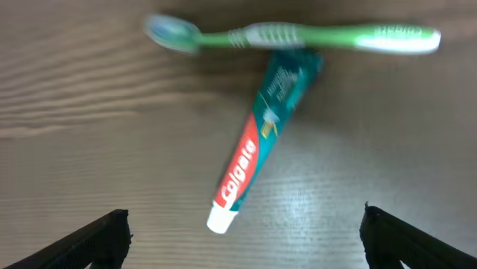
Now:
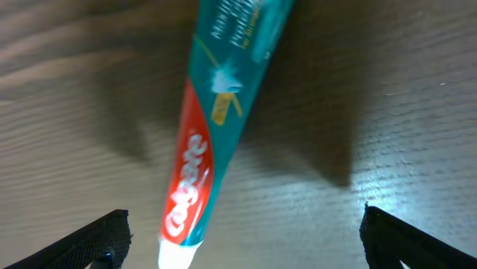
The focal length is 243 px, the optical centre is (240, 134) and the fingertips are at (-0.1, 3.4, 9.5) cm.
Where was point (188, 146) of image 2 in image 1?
[245, 145]
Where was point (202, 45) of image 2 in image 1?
[261, 96]
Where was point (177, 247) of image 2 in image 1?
[223, 210]
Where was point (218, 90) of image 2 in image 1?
[266, 119]
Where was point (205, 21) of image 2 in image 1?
[265, 84]
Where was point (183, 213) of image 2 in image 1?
[233, 186]
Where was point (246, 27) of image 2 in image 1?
[284, 91]
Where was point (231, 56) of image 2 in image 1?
[275, 104]
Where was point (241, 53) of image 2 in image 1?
[280, 105]
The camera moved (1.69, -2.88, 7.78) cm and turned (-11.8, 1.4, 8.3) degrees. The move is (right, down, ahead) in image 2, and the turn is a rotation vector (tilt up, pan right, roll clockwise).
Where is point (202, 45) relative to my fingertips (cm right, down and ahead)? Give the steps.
Match in image 1: (261, 96)
Lens distortion: small
Without the rotation = (261, 96) rotated by (11.8, -1.4, -8.3) degrees = (246, 40)
Parallax in x = 246 - 202 = 44 px
Pixels from centre = 246 - 240 = 6 px
Depth = (focal length * move right - pixels from centre * move ahead) / parallax = (243 * 1.69 - 6 * 7.78) / 44 = (410.67 - 46.68) / 44 = 363.99 / 44 = 8.3 cm
Right of the camera = (x - centre x) * depth / focal length = (202 - 240) * 8.3 / 243 = -1.3 cm
Down from the camera = (y - centre y) * depth / focal length = (45 - 134) * 8.3 / 243 = -3.0 cm
Offset = (right, down, depth) - fingertips = (-1.3, -3.0, 8.3) - (-0.1, 3.4, 9.5) = (-1.2, -6.4, -1.2) cm
Between the fingers? no
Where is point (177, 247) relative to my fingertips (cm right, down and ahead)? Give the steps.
Match in image 1: (223, 210)
Lens distortion: small
Without the rotation = (223, 210) rotated by (11.8, -1.4, -8.3) degrees = (225, 160)
Parallax in y = 160 - 247 = -87 px
Pixels from centre = 160 - 134 = 26 px
Depth = (focal length * move down - pixels from centre * move ahead) / parallax = (243 * (-2.88) - 26 * 7.78) / (-87) = (-699.84 - 202.28) / (-87) = -902.12 / (-87) = 10.4 cm
Right of the camera = (x - centre x) * depth / focal length = (177 - 240) * 10.4 / 243 = -2.7 cm
Down from the camera = (y - centre y) * depth / focal length = (247 - 134) * 10.4 / 243 = 4.8 cm
Offset = (right, down, depth) - fingertips = (-2.7, 4.8, 10.4) - (-0.1, 3.4, 9.5) = (-2.6, 1.4, 0.9) cm
Between the fingers? maybe
